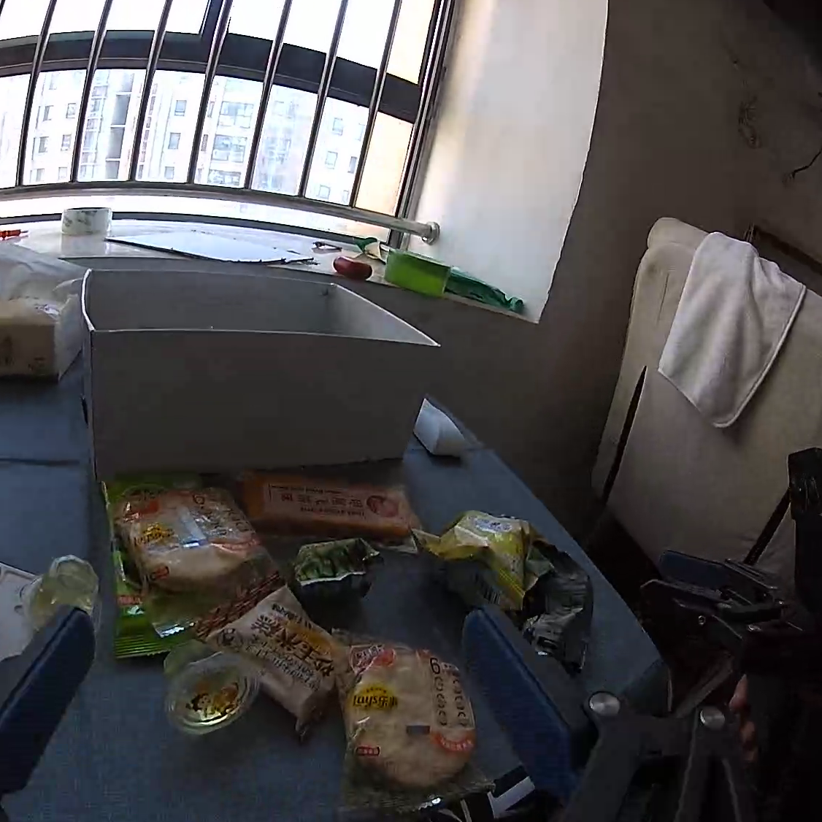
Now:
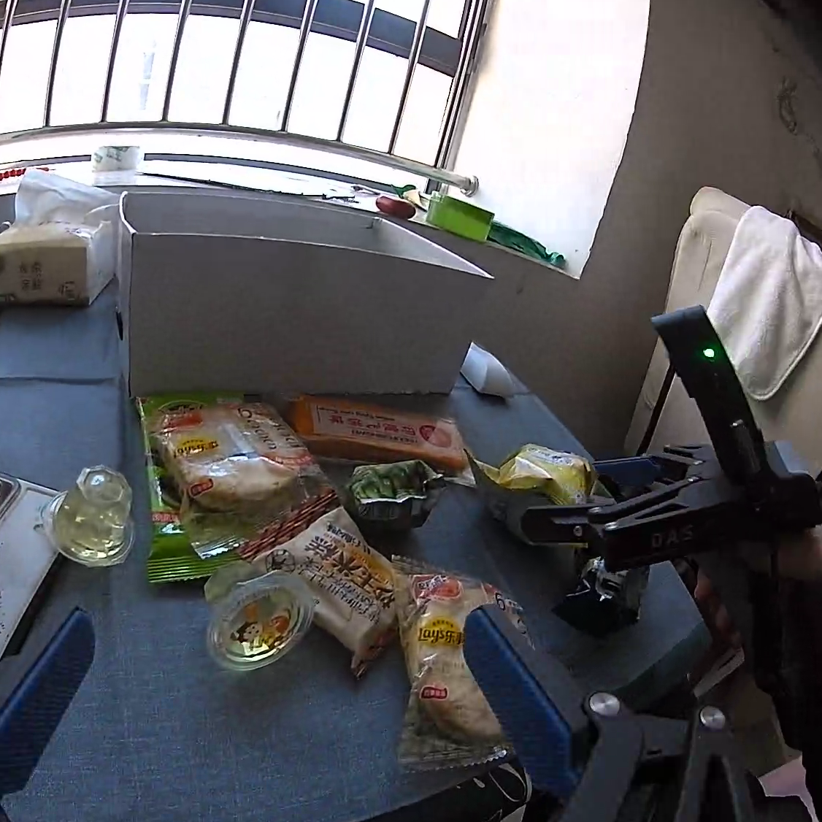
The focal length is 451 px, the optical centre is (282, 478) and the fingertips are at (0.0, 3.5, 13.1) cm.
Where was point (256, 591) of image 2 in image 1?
[206, 669]
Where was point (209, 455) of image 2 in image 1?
[166, 543]
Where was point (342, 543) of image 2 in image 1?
[285, 621]
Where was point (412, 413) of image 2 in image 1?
[362, 483]
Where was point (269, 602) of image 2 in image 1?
[219, 677]
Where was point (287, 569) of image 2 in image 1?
[235, 645]
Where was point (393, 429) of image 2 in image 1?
[341, 502]
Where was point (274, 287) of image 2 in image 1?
[229, 372]
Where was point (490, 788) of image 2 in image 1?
out of view
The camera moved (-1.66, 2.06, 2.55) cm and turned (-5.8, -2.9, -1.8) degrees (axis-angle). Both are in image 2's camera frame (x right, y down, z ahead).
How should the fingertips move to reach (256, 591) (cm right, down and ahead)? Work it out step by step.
Match in image 1: (206, 669)
Lens distortion: too large to triangulate
Depth ~ 16.2 cm
Right of the camera = (x - centre x) * depth / focal length = (256 - 282) * 16.2 / 451 = -0.9 cm
Down from the camera = (y - centre y) * depth / focal length = (591 - 478) * 16.2 / 451 = 4.1 cm
Offset = (right, down, depth) - fingertips = (-0.9, 4.1, 16.2) - (0.0, 3.5, 13.1) = (-0.9, 0.6, 3.1) cm
Between the fingers? no
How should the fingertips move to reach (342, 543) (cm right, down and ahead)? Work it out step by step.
Match in image 1: (285, 621)
Lens distortion: small
Without the rotation = (285, 621) rotated by (5.8, 2.9, 1.8) degrees = (304, 573)
Parallax in x = 304 - 342 = -38 px
Pixels from centre = 304 - 282 = 22 px
Depth = (focal length * move right - pixels from centre * move ahead) / parallax = (451 * (-1.66) - 22 * 2.55) / (-38) = (-748.66 - 56.1) / (-38) = -804.76 / (-38) = 21.2 cm
Right of the camera = (x - centre x) * depth / focal length = (342 - 282) * 21.2 / 451 = 2.8 cm
Down from the camera = (y - centre y) * depth / focal length = (543 - 478) * 21.2 / 451 = 3.1 cm
Offset = (right, down, depth) - fingertips = (2.8, 3.1, 21.2) - (0.0, 3.5, 13.1) = (2.8, -0.4, 8.1) cm
Between the fingers? no
